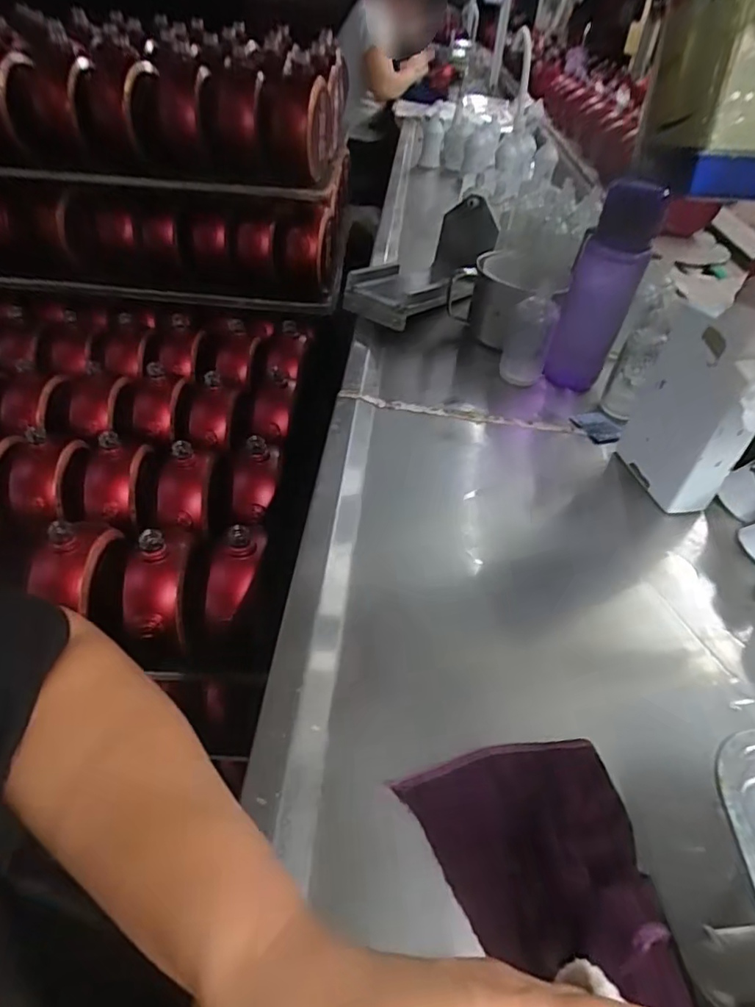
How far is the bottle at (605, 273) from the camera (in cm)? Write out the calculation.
Endpoints: (646, 181), (559, 387)
Real size ~ 26.5 cm
Size in pixels = sqrt((646 - 559)**2 + (387 - 181)**2) = 224 px
Focal length ~ 570 px
Depth = focal length * real size / size in pixels = 570 * 26.5 / 224 = 67.4 cm
